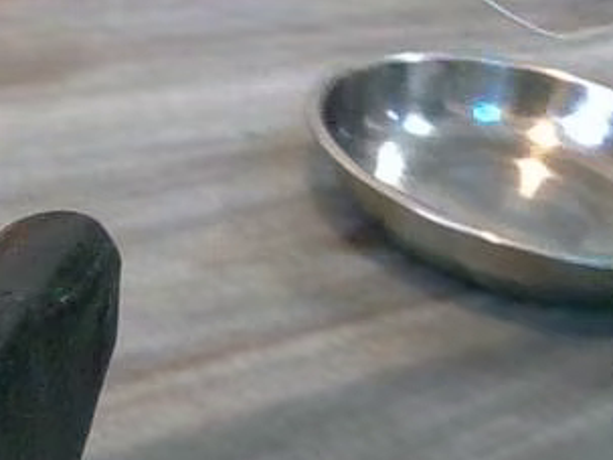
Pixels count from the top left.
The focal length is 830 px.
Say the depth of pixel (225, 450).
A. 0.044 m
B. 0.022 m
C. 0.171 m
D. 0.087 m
C
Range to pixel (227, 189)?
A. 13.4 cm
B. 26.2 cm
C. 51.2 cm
B
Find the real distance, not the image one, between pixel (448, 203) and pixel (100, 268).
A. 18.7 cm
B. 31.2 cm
A
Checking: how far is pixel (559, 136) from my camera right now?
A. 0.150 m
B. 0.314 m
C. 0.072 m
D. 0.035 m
B
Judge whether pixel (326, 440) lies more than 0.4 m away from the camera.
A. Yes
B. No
B
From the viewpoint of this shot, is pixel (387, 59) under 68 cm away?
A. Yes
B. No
A
